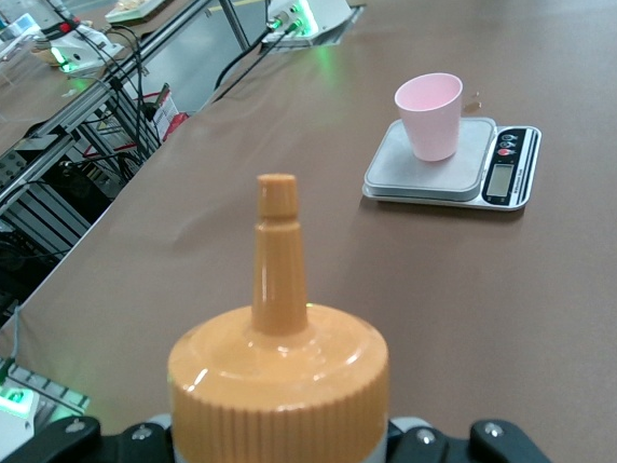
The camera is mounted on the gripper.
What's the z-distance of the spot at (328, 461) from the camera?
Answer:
7.9 centimeters
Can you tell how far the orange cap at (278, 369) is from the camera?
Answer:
8.5 centimeters
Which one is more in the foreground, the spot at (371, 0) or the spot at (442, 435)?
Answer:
the spot at (442, 435)
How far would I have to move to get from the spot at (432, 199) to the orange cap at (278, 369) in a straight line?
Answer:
45.1 centimeters
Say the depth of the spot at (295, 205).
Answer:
9.2 centimeters
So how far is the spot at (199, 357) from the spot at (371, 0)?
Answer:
114.2 centimeters
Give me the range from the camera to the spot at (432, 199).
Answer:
50.3 centimeters
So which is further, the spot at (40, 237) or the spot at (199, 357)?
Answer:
the spot at (40, 237)
